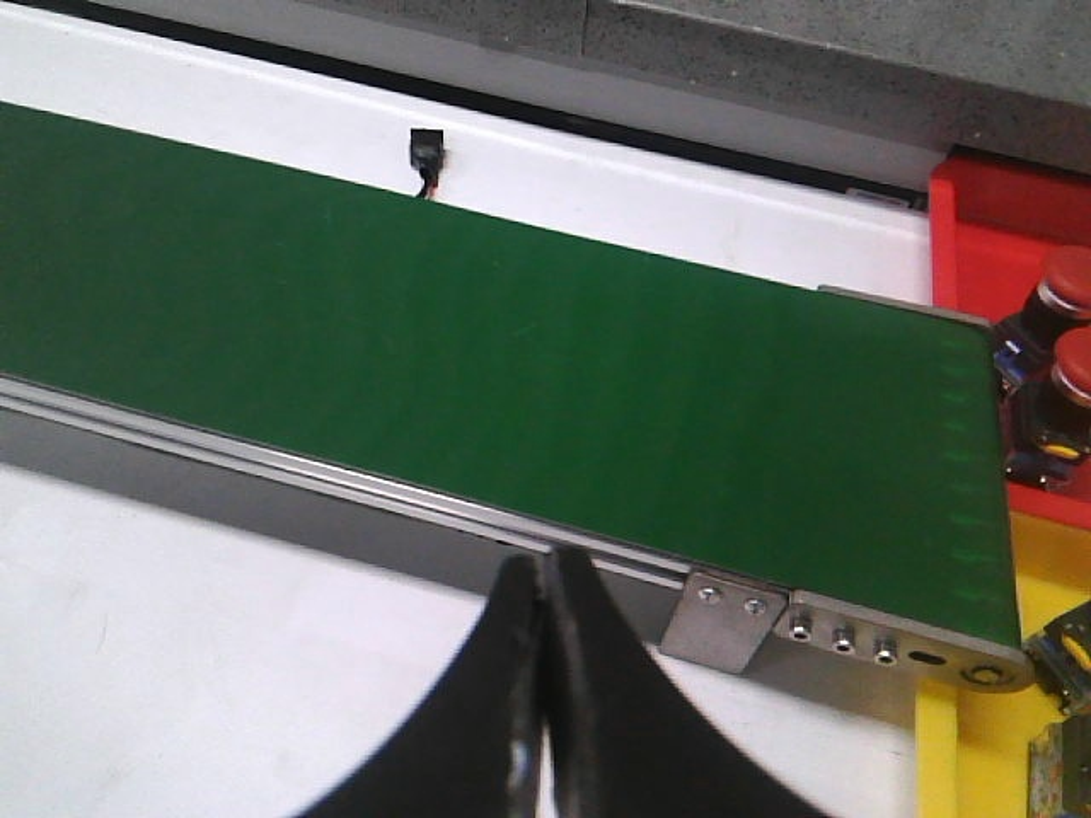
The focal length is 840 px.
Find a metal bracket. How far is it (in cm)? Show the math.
Position in the image: (725, 617)
Opposite edges: (676, 608), (768, 634)
Span in the image = √((768 − 676)² + (634 − 608)²) = 96 px
Real span ≈ 3.3 cm
Distance from the camera = focal length × real span ÷ span in the image = 840 × 3.3 ÷ 96 = 28.9 cm
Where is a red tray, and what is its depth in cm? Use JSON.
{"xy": [1001, 213], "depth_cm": 50.3}
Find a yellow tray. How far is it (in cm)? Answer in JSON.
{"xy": [972, 733], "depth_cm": 32.2}
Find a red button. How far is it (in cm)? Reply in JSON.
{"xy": [1066, 264], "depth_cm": 38.1}
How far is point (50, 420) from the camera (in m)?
0.322
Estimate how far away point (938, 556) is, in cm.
29.2
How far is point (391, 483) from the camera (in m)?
0.298
